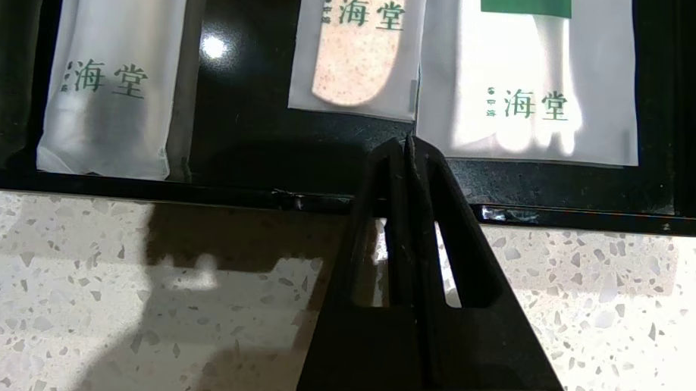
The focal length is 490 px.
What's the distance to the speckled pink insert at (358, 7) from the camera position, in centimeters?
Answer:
The speckled pink insert at (358, 7) sits 17.1cm from the camera.
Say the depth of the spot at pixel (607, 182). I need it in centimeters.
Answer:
From where the picture was taken, the spot at pixel (607, 182) is about 17.0cm away.
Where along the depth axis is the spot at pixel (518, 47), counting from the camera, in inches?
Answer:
In camera coordinates, the spot at pixel (518, 47) has a depth of 6.5in.
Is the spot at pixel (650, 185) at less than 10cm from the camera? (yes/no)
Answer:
No.
